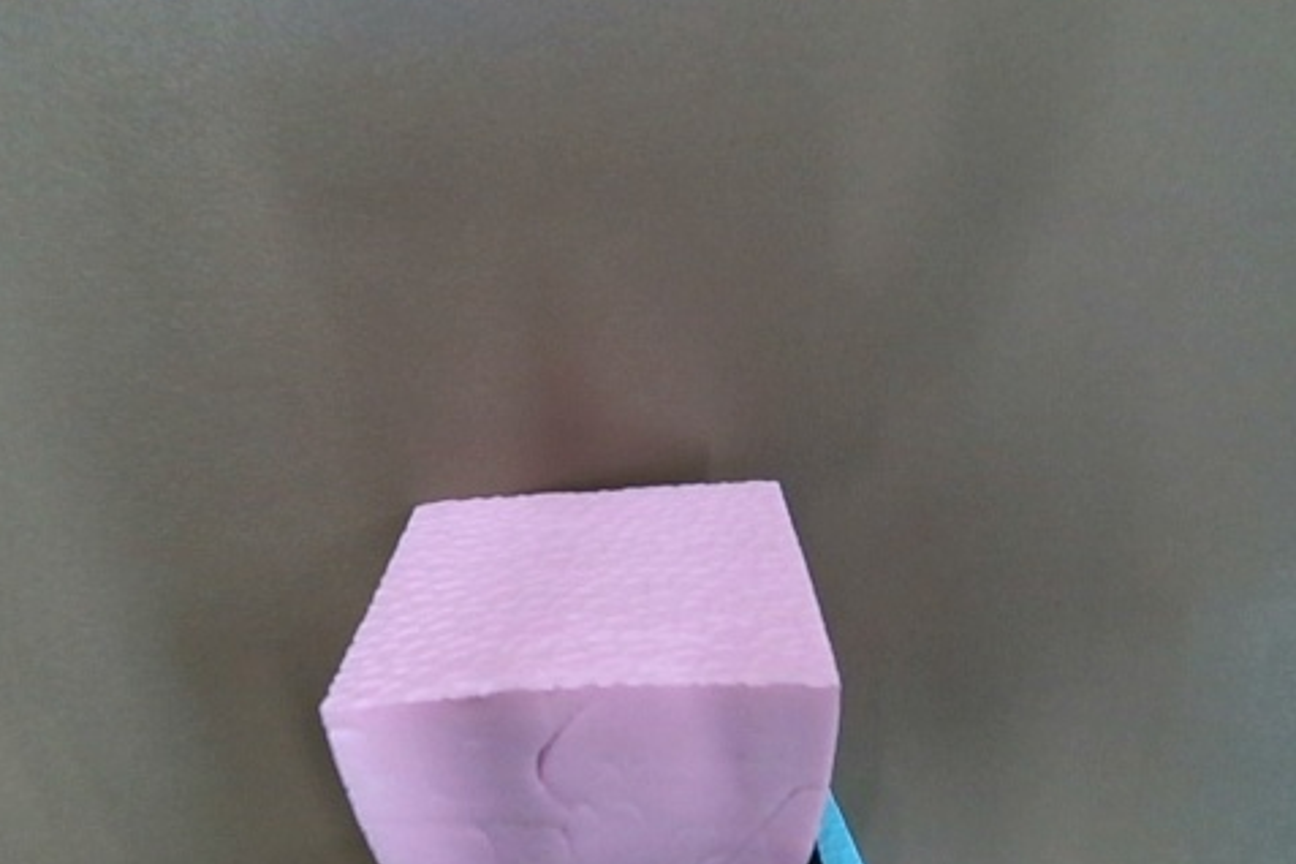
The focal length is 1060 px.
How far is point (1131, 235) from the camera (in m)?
0.17
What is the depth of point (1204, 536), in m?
0.20
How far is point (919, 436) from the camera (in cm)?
18.2
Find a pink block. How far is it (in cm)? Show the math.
Position in the image: (582, 705)
Endpoints: (348, 795), (828, 768)
Size in pixels = √((828 − 348)² + (795 − 768)²) = 481 px
Actual size ≈ 5.5 cm
Distance from the camera = focal length × actual size ÷ size in pixels = 1060 × 5.5 ÷ 481 = 12.1 cm
